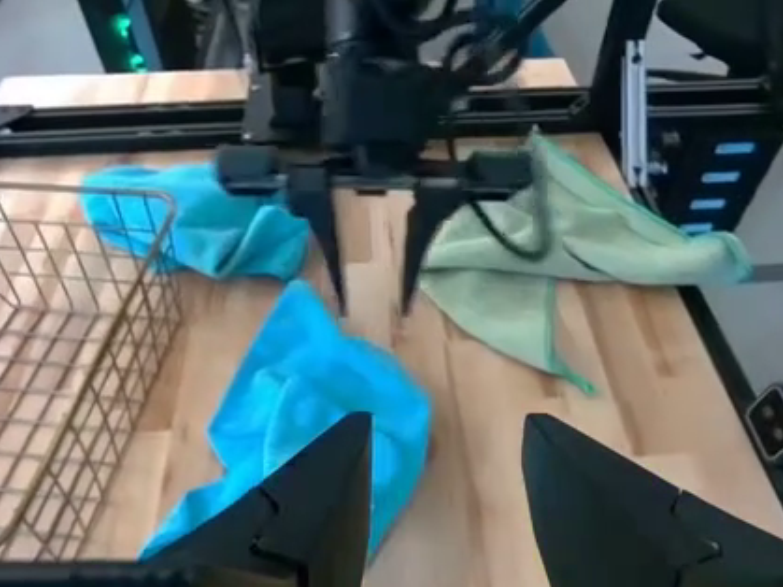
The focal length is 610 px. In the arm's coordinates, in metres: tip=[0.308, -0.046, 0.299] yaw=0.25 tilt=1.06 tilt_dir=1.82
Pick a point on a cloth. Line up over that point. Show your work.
Cloth: at (316, 376)
Going straight down, the gripper lands: below the picture
Offset right in the picture ≈ -0.079 m
Offset up in the picture ≈ 0.231 m
Picture right, in the arm's axes = (cos(yaw), sin(yaw)) = (cos(0.25), sin(0.25)) = (0.969, 0.247)
Picture up, in the arm's axes = (-sin(yaw), cos(yaw)) = (-0.247, 0.969)
Move = offset right × picture right + offset up × picture up = -0.079 × (0.969, 0.247) + 0.231 × (-0.247, 0.969) = (-0.134, 0.204) m
New position = tip + move = (0.308, -0.046) + (-0.134, 0.204) = (0.174, 0.158) m
Distance to move = √((-0.134)² + 0.204²) = 0.244 m
Already lined up (within 0.02 m)? 0.244 ≥ 0.02, so no
